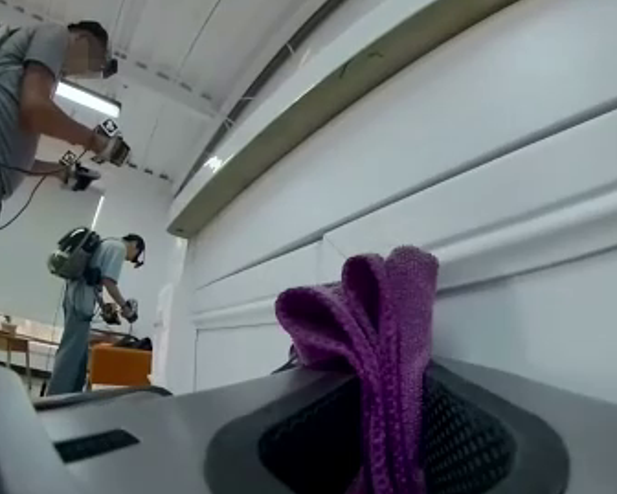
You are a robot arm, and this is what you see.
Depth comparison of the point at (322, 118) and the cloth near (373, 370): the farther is the point at (322, 118).
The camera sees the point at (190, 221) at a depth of 396 mm.
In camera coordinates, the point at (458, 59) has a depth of 115 mm.
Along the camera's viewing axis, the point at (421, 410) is 83 mm out.
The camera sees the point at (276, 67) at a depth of 2178 mm.
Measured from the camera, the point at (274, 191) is 245 mm away.
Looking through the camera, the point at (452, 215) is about 104 mm away.
